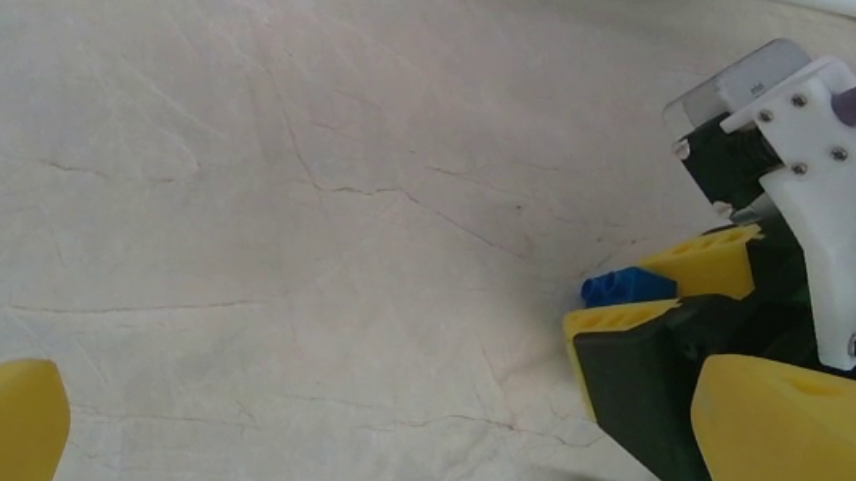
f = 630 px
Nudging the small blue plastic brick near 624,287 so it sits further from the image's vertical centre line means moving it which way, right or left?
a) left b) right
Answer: b
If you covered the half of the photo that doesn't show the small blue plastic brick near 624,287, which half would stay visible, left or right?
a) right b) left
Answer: a
